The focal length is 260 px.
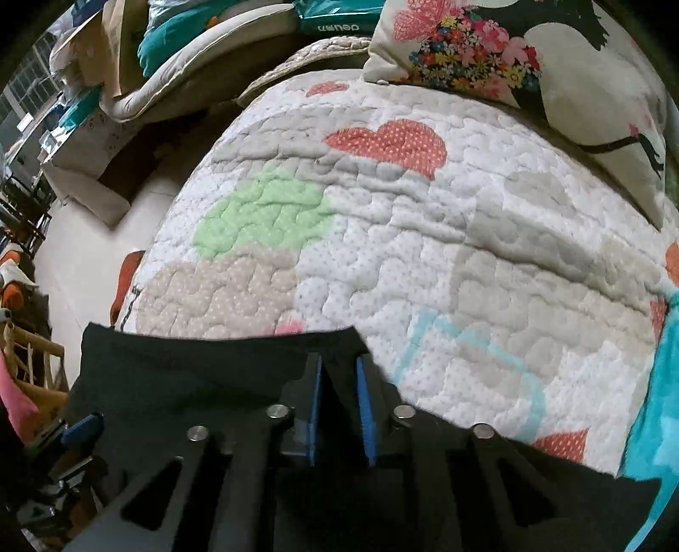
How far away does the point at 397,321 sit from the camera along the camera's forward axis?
0.447ft

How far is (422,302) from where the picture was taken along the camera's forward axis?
0.451ft

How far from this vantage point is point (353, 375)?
0.115 metres

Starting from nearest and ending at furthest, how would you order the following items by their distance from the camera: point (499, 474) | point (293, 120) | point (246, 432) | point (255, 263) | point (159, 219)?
point (499, 474)
point (246, 432)
point (255, 263)
point (293, 120)
point (159, 219)

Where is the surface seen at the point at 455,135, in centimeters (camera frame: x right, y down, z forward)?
(9.9, -12.8, 16.9)

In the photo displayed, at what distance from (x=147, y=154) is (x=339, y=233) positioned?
1.116 metres

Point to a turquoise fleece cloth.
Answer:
[662, 403]

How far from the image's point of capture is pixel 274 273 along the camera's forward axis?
152 mm

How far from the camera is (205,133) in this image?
2.802ft

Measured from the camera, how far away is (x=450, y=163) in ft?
0.526

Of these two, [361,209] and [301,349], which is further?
[361,209]

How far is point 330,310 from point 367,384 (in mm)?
58

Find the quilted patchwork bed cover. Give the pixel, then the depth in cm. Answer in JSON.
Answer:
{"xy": [424, 237], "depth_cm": 14.7}

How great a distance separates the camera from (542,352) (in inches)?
4.52

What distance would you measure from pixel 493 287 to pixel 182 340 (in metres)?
0.188

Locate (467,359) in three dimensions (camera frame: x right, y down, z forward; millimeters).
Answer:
(70, 36, 124)

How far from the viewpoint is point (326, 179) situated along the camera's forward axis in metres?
0.168

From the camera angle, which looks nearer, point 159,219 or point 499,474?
point 499,474

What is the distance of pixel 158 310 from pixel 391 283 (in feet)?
0.530
